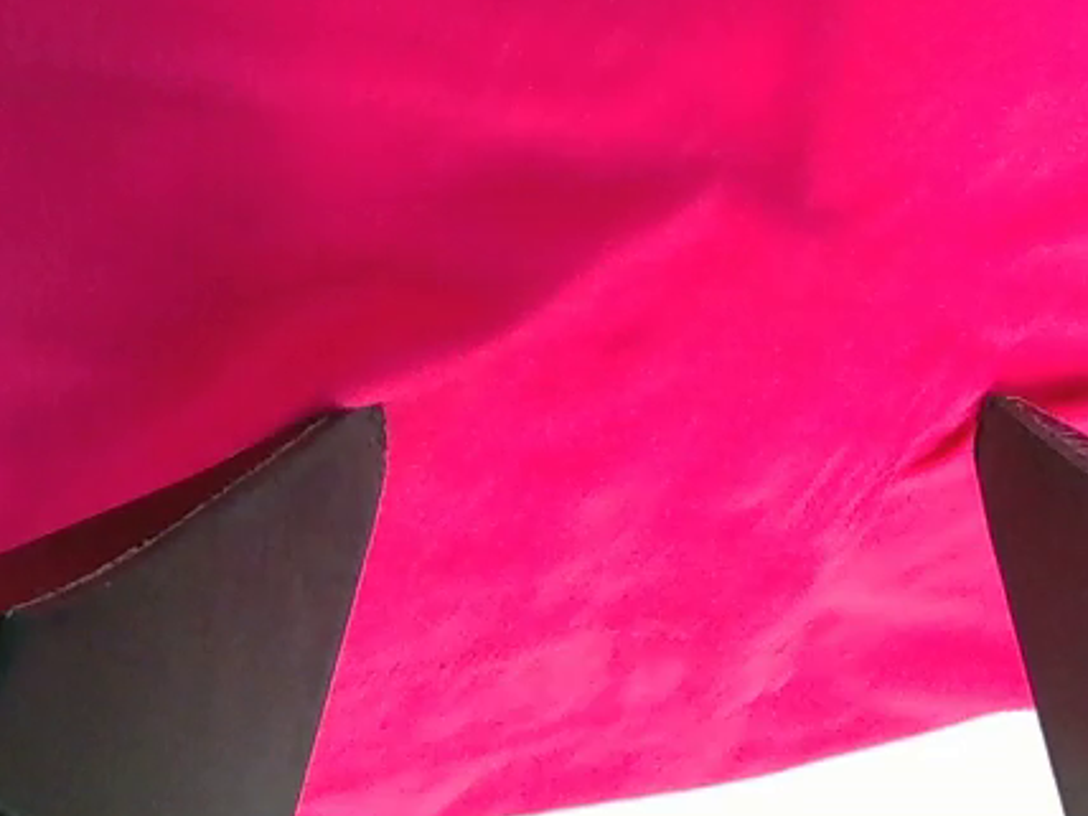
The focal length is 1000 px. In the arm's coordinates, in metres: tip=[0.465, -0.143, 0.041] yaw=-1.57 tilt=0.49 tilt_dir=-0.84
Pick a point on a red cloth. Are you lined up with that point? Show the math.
Red cloth: pixel (707, 133)
Spot straight below the gripper: (627, 340)
Gap right in the picture ≈ 0.014 m
Gap up in the picture ≈ 0.035 m
Picture right, in the arm's axes = (cos(yaw), sin(yaw)) = (cos(-1.57), sin(-1.57)) = (0.001, -1.000)
Picture up, in the arm's axes = (-sin(yaw), cos(yaw)) = (1.000, 0.001)
Move = gap right · picture right + gap up · picture up = 0.014 · (0.001, -1.000) + 0.035 · (1.000, 0.001) = (0.035, -0.014) m
New position = tip + move = (0.465, -0.143) + (0.035, -0.014) = (0.500, -0.157) m
Distance to move = √(0.035² + (-0.014)²) = 0.038 m
Lined up (within 0.02 m)? 0.038 ≥ 0.02, so no
